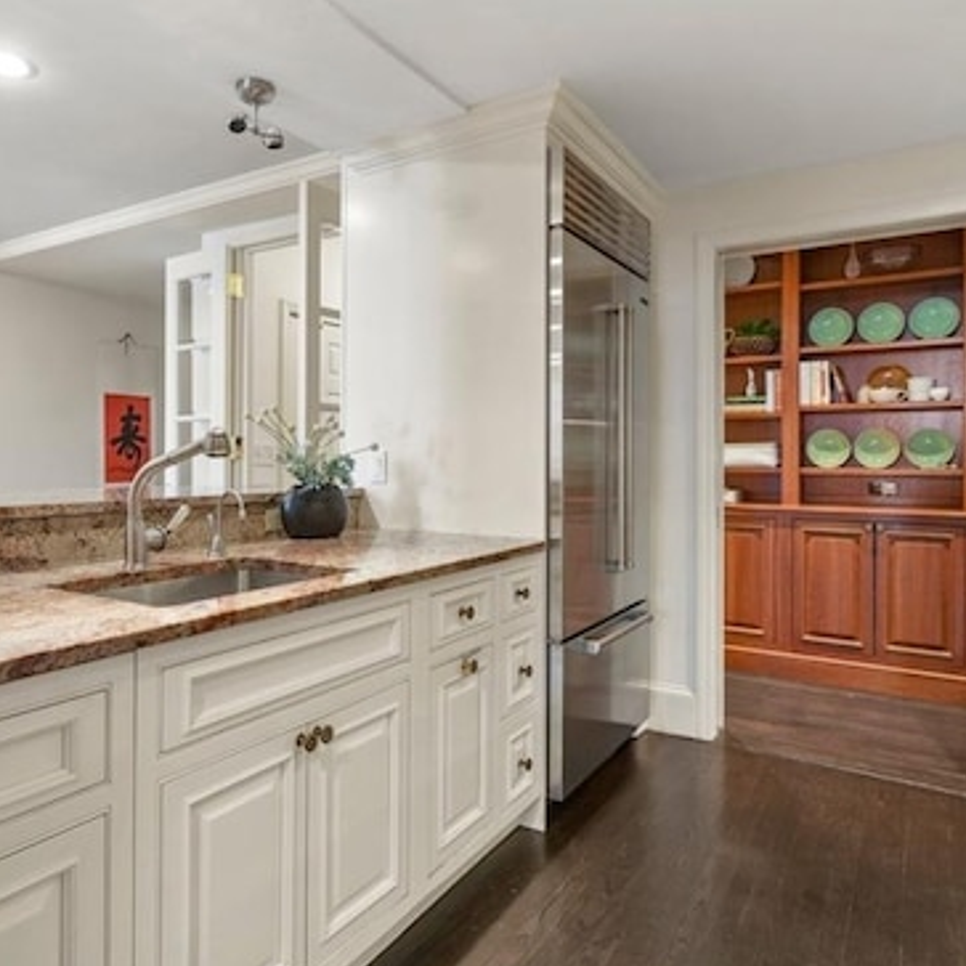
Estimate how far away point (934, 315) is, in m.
3.85
